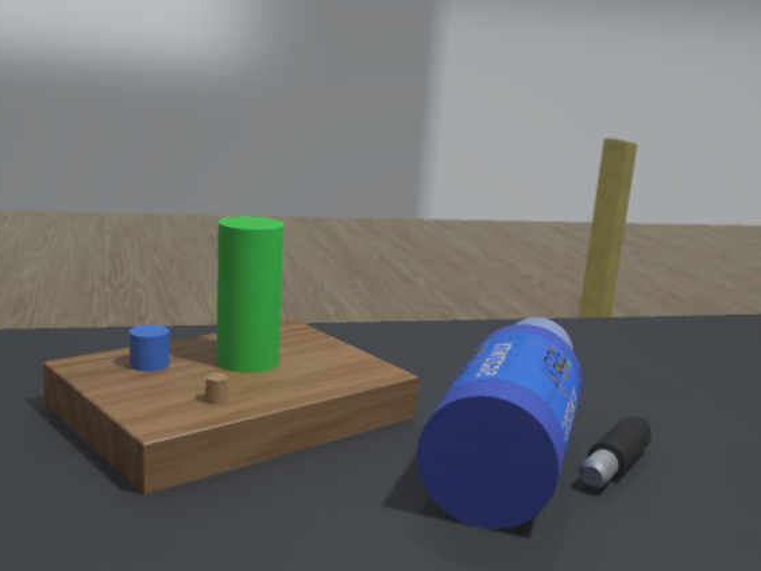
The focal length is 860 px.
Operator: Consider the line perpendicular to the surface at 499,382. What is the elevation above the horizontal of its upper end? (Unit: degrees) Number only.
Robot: 89
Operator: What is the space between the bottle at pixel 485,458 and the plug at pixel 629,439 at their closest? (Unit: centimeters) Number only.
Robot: 0.8
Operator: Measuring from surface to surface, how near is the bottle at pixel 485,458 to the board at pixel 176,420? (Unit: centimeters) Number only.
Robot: 1.9
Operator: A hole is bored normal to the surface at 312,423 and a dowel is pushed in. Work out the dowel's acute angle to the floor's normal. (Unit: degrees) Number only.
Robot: 90
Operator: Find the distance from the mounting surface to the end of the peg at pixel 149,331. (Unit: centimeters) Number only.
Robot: 1.4
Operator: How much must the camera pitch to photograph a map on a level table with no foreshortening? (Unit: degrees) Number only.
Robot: 75
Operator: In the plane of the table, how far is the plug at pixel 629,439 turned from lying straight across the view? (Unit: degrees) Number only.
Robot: 57
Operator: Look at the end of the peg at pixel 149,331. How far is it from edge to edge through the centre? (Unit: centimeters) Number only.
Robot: 1.4
